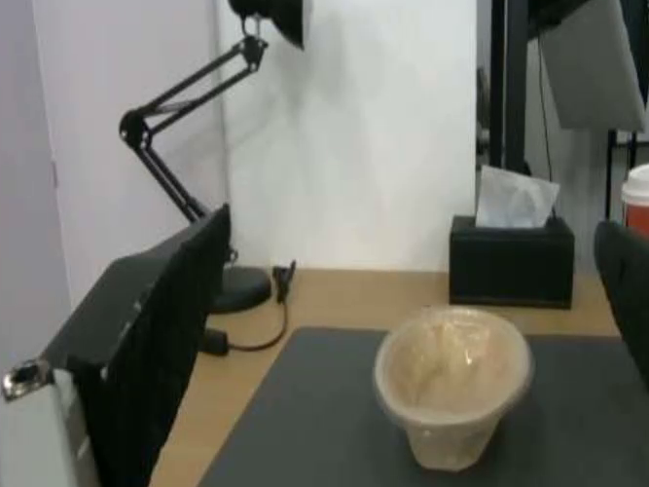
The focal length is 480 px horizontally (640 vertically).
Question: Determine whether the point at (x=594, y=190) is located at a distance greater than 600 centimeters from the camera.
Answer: nope

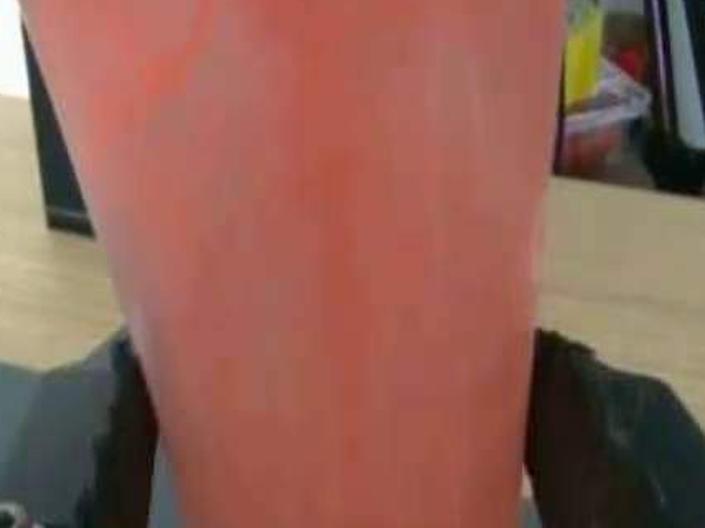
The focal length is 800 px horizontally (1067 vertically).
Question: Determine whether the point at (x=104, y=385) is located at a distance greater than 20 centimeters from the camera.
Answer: nope

